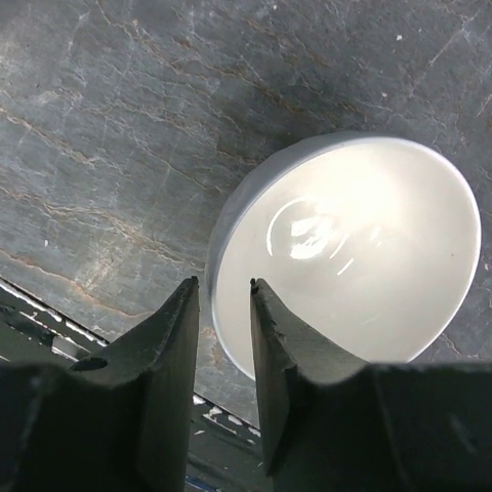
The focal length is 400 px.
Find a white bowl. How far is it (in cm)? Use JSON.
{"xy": [358, 224], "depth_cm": 20.4}
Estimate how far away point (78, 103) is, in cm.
17.3
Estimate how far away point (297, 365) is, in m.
0.072
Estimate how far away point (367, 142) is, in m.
0.146
